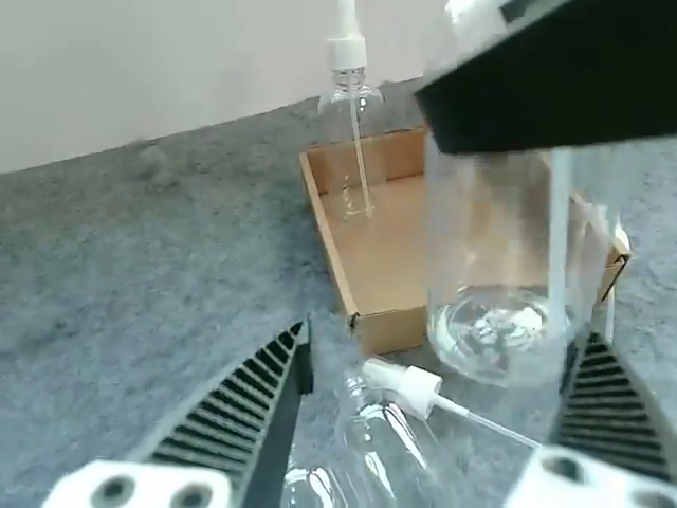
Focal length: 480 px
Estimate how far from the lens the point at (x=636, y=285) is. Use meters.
Its depth is about 0.279 m.

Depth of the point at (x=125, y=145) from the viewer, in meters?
Roughly 0.419 m.

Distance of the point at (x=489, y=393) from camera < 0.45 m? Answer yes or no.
yes

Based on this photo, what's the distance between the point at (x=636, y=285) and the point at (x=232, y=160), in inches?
Roughly 11.8 in in a straight line.

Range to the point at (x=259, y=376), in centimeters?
It's 10.9 cm away.

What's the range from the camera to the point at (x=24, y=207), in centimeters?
Somewhere near 36.9 cm.

